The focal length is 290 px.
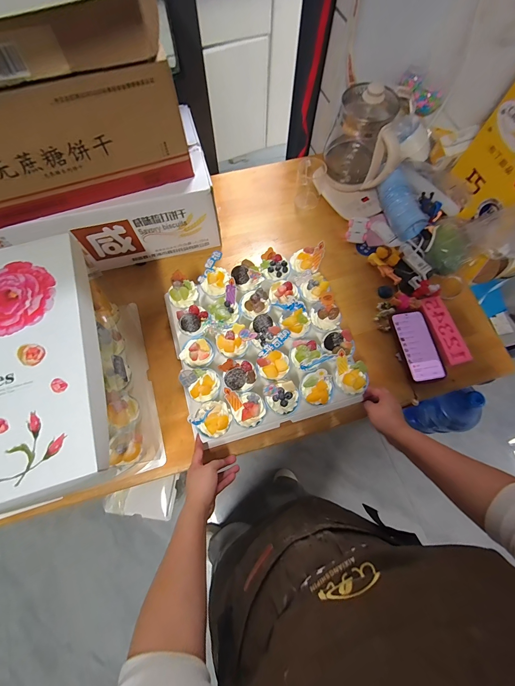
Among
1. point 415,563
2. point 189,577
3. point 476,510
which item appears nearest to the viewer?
point 415,563

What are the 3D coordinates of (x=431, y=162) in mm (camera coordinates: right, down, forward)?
(414, -428, 685)

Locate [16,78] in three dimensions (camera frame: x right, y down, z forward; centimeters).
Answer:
(-30.6, -33.5, 36.6)

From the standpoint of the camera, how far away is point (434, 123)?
0.73 meters

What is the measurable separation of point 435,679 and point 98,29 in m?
0.66

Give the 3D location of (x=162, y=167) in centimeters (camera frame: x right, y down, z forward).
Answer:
(-17.9, -33.1, 54.5)

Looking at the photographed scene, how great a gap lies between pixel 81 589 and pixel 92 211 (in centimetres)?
136.4

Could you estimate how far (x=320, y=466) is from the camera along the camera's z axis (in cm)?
125.4

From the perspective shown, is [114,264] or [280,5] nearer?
[114,264]

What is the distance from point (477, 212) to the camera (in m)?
0.66

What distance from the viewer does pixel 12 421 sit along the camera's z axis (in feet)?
1.17

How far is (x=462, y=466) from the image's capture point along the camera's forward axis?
41.2 cm

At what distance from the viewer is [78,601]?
3.589ft

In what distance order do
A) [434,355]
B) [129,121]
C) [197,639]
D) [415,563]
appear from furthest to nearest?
1. [434,355]
2. [129,121]
3. [197,639]
4. [415,563]

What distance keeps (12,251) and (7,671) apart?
148.7 cm

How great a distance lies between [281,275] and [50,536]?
4.517 ft

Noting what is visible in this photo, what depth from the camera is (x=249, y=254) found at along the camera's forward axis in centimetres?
73.8

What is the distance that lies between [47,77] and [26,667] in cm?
171.4

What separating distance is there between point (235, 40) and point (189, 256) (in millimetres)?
1203

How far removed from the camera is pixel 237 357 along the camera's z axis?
584 mm

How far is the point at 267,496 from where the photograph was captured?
3.597ft

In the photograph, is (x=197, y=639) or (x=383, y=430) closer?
(x=197, y=639)

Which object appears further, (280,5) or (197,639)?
(280,5)
